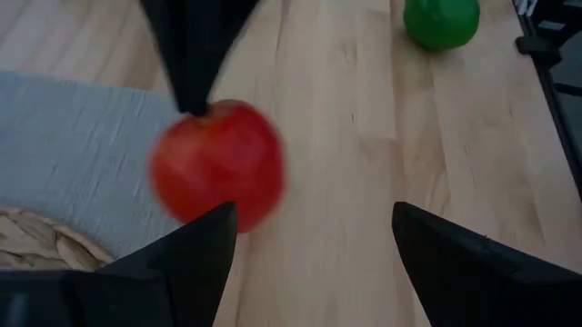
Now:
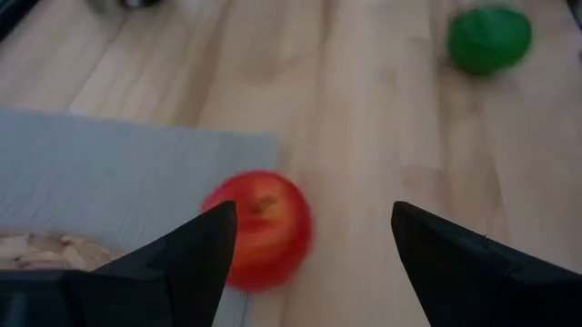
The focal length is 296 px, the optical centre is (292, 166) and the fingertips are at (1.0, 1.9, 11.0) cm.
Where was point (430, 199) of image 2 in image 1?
[385, 168]
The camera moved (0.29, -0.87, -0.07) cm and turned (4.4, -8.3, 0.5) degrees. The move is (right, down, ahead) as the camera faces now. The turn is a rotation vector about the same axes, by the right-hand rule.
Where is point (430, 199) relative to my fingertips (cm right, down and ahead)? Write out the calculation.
Match in image 1: (385, 168)
Lens distortion: small
Without the rotation = (385, 168) rotated by (-4.4, 8.3, -0.5) degrees = (435, 191)
Disparity in y = 191 − 199 = -8 px, too small to triangulate
Depth ≈ 26.8 cm
Right of the camera = (x − centre x) × depth ÷ focal length = (430 − 292) × 26.8 ÷ 296 = 12.5 cm
Down from the camera = (y − centre y) × depth ÷ focal length = (199 − 166) × 26.8 ÷ 296 = 3.0 cm
Offset = (right, down, depth) − fingertips = (12.5, 3.0, 26.8) − (1.0, 1.9, 11.0) = (11.5, 1.1, 15.8) cm
Between the fingers? no
